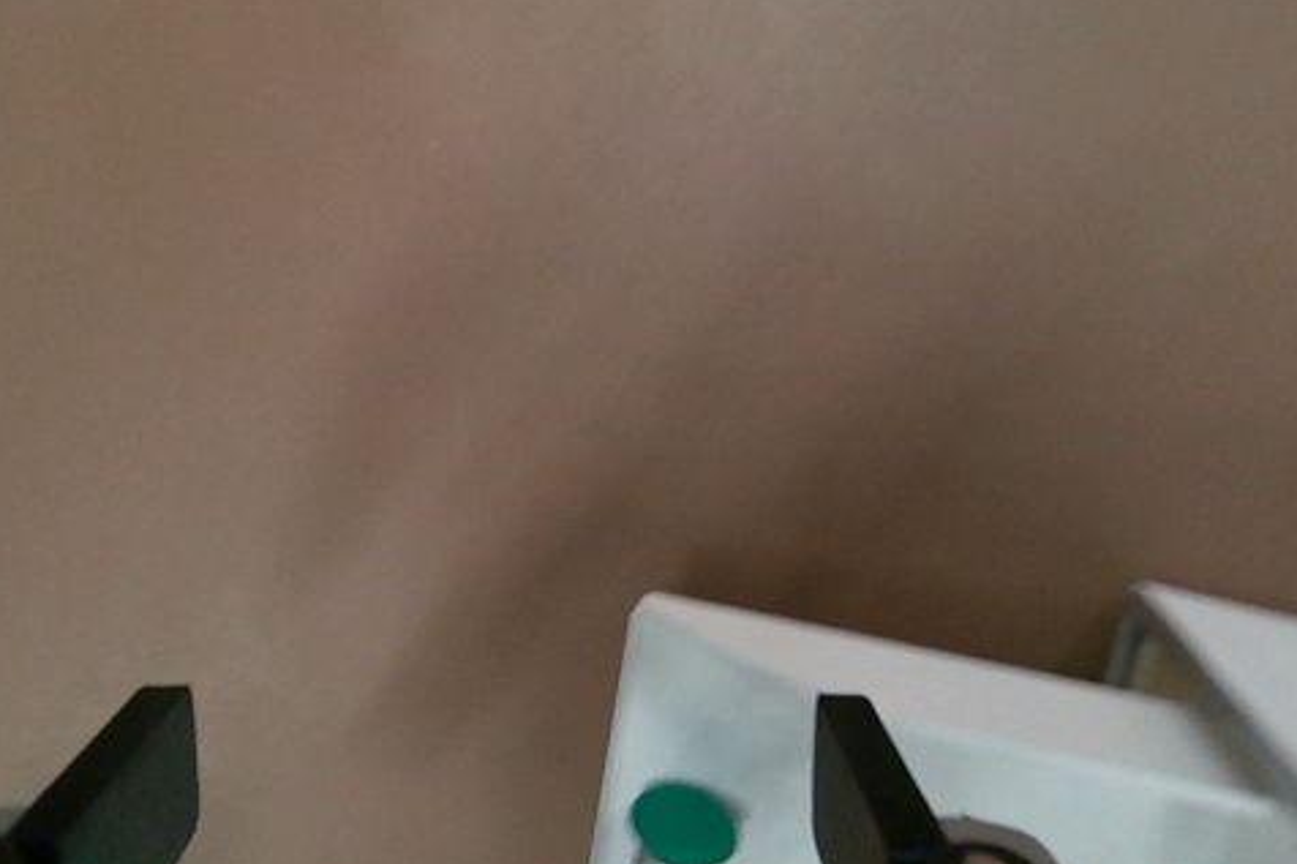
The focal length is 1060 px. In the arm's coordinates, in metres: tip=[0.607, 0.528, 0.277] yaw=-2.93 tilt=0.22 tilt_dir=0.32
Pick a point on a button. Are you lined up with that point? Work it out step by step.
Button: at (679, 846)
Spot straight below the gripper: (699, 388)
Gap right in the image ≈ 0.004 m
Gap up in the image ≈ -0.150 m
Image right, in the arm's axes = (cos(yaw), sin(yaw)) = (cos(-2.93), sin(-2.93)) = (-0.978, -0.210)
Image up, in the arm's axes = (-sin(yaw), cos(yaw)) = (0.210, -0.978)
Move = gap right * image right + gap up * image up = 0.004 * (-0.978, -0.210) + (-0.150) * (0.210, -0.978) = (-0.035, 0.146) m
Target = tip + move = (0.607, 0.528) + (-0.035, 0.146) = (0.572, 0.674) m
Length of the move = sqrt((-0.035)^2 + 0.146^2) = 0.150 m
Lined up (within 0.02 m)? 0.150 >= 0.02, so no
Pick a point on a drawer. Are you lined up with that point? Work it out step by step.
Drawer: at (944, 723)
Spot straight below the gripper: (699, 388)
Gap right in the image ≈ 0.085 m
Gap up in the image ≈ -0.072 m
Image right, in the arm's axes = (cos(yaw), sin(yaw)) = (cos(-2.93), sin(-2.93)) = (-0.978, -0.210)
Image up, in the arm's axes = (-sin(yaw), cos(yaw)) = (0.210, -0.978)
Move = gap right * image right + gap up * image up = 0.085 * (-0.978, -0.210) + (-0.072) * (0.210, -0.978) = (-0.098, 0.053) m
Target = tip + move = (0.607, 0.528) + (-0.098, 0.053) = (0.509, 0.581) m
Length of the move = sqrt((-0.098)^2 + 0.053^2) = 0.111 m
Lined up (within 0.02 m)? 0.111 >= 0.02, so no
